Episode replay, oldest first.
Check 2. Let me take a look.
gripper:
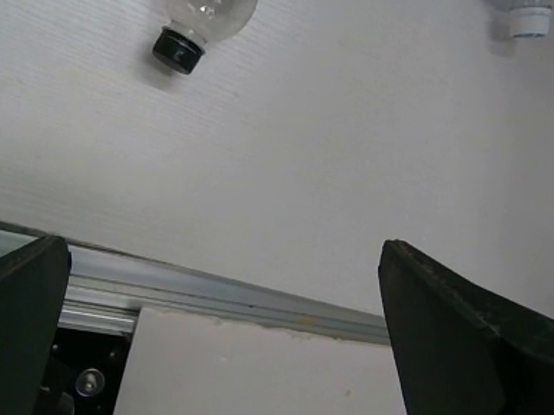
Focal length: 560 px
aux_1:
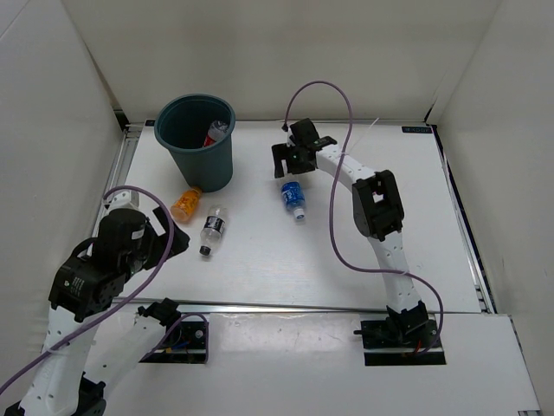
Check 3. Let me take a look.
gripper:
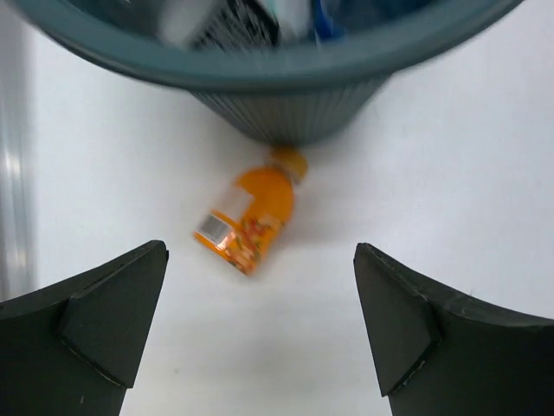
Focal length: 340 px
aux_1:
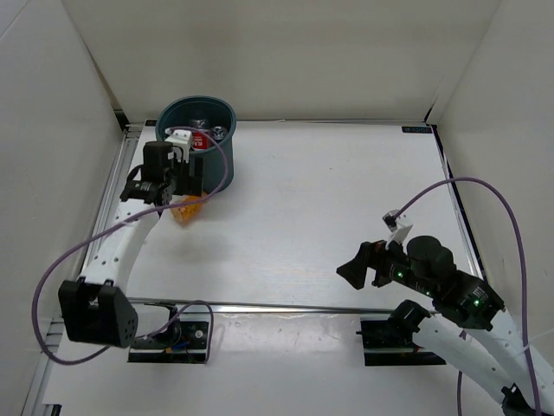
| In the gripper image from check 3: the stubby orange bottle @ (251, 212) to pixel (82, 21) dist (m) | 0.19 |
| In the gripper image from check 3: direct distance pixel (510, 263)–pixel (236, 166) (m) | 0.28 |
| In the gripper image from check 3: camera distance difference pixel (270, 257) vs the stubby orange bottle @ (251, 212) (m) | 0.06 |
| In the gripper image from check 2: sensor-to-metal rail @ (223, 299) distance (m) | 0.43 |
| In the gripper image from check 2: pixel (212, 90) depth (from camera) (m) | 0.40 |
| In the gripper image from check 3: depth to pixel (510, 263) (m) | 0.32 |
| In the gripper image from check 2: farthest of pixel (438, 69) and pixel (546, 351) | pixel (438, 69) |
